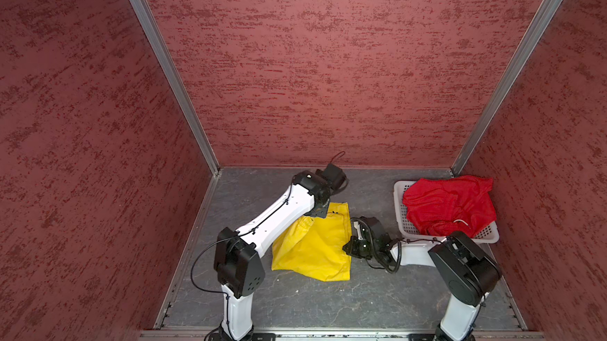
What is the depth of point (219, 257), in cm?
50.8
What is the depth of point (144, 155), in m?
0.78
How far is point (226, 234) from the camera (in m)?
0.49
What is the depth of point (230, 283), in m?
0.51
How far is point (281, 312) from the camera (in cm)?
81.9
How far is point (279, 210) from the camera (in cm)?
53.9
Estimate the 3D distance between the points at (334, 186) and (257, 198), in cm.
54.6
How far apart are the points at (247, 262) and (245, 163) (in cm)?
87.7
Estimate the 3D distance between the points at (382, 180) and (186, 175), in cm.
85.5
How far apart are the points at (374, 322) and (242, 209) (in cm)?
67.2
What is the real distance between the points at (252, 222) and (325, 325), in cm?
47.9
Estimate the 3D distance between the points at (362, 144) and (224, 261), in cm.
83.5
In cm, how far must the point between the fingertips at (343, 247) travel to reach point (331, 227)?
9.6
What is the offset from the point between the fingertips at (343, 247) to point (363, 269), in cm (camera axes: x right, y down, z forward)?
6.9, 6.8, -4.7
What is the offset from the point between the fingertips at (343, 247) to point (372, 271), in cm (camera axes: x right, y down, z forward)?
10.0, 7.5, -5.0
